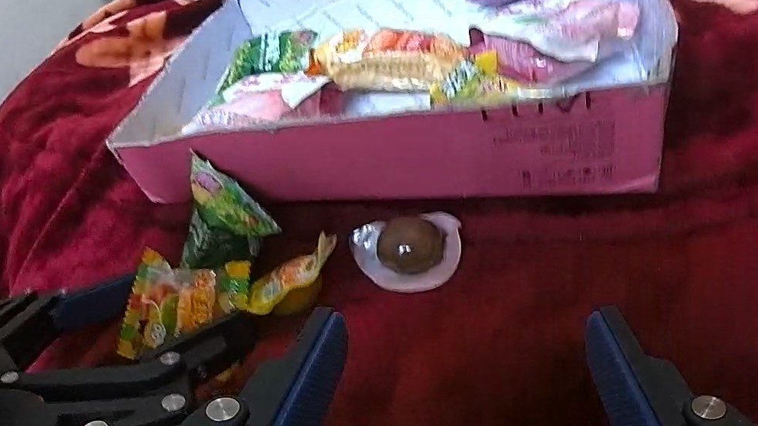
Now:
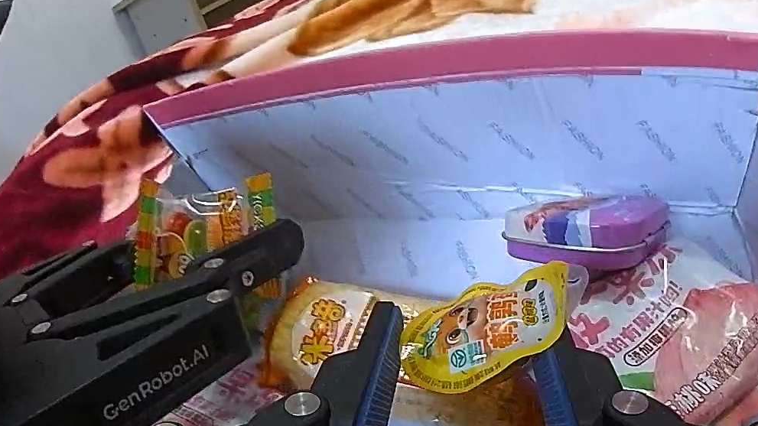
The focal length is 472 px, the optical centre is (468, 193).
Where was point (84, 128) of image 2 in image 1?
[112, 26]
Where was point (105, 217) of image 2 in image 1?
[132, 84]
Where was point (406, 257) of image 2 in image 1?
hidden
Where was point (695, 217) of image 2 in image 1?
hidden
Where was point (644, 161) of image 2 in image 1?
out of view
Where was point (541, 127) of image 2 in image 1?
out of view
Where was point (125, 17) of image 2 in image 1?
out of view
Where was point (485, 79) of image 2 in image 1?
out of view
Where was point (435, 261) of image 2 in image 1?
hidden
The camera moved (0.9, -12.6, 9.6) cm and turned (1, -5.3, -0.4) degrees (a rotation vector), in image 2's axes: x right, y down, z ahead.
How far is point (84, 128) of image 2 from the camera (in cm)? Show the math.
In image 1: (112, 26)
Lens distortion: too large to triangulate
Depth by eye ~ 35.1 cm
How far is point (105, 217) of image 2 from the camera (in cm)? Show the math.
In image 1: (132, 84)
Lens distortion: too large to triangulate
Depth by eye ~ 30.9 cm
